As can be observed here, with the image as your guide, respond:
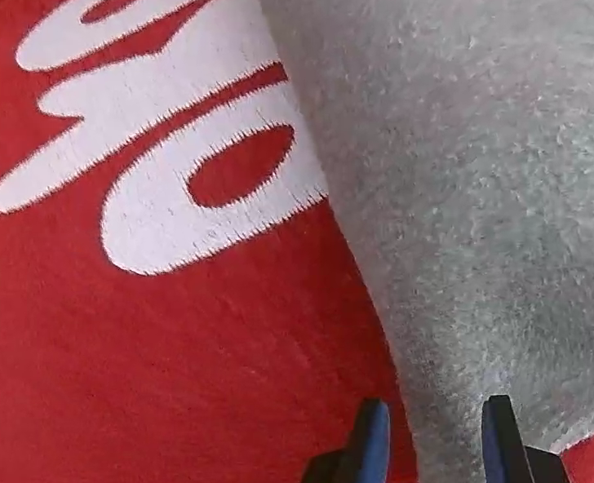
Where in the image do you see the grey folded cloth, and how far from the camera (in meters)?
[514, 150], 0.135 meters

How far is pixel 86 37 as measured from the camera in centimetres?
23.3

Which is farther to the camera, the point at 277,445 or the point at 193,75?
the point at 193,75

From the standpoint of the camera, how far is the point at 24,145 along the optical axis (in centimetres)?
21.0

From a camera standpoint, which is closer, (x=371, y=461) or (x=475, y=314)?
(x=371, y=461)

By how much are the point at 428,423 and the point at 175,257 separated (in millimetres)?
107

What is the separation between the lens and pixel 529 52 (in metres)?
0.149

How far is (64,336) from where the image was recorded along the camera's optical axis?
176 mm

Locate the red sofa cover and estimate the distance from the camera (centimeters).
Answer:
(24, 378), 17.1 centimeters

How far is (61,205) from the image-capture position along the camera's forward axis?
0.196m

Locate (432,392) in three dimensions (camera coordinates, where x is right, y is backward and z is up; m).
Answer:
(0.034, -0.123, -0.039)

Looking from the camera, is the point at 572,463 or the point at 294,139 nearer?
the point at 572,463

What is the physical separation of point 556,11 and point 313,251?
131 mm

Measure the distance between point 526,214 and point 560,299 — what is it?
26mm

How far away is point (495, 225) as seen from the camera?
130mm

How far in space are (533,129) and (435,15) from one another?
53mm

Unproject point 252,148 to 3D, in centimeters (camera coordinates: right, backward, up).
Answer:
(-1.8, -19.6, 3.6)

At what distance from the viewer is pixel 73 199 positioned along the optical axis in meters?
0.196

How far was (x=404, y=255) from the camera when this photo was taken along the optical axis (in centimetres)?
13.3
